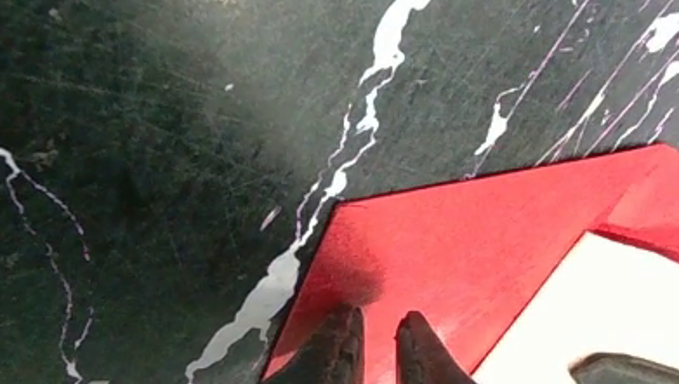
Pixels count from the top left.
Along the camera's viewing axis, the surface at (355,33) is 9.8 cm out.
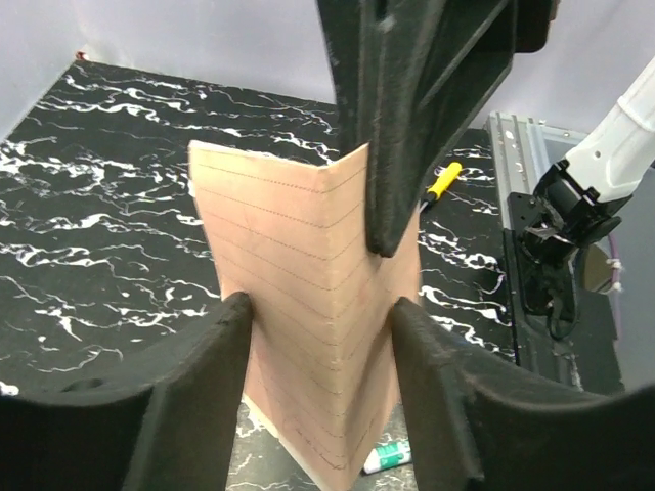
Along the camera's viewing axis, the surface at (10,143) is 61.0 cm out.
